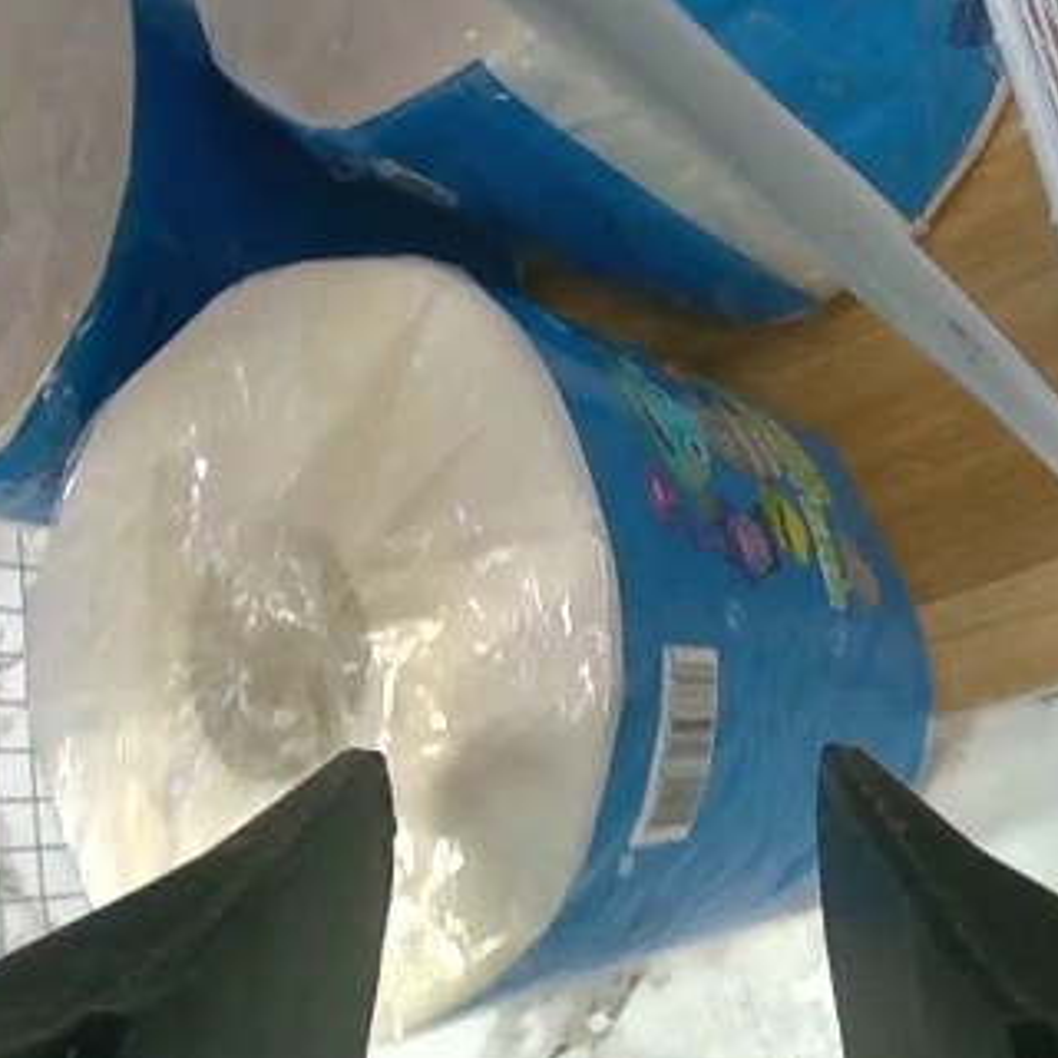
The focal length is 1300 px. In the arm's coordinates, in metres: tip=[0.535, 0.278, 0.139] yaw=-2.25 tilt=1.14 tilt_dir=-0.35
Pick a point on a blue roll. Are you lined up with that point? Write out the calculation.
Blue roll: at (54, 183)
Spot straight below the gripper: (600, 783)
Error right in the image ~ -0.106 m
Error up in the image ~ 0.102 m
Image right, in the arm's axes = (cos(yaw), sin(yaw)) = (cos(-2.25), sin(-2.25)) = (-0.628, -0.778)
Image up, in the arm's axes = (-sin(yaw), cos(yaw)) = (0.778, -0.628)
Move = error right * image right + error up * image up = -0.106 * (-0.628, -0.778) + 0.102 * (0.778, -0.628) = (0.146, 0.018) m
New position = tip + move = (0.535, 0.278) + (0.146, 0.018) = (0.681, 0.296) m
Distance to move = sqrt(0.146**2 + 0.018**2) = 0.147 m
Lined up (within 0.02 m)? 0.147 >= 0.02, so no
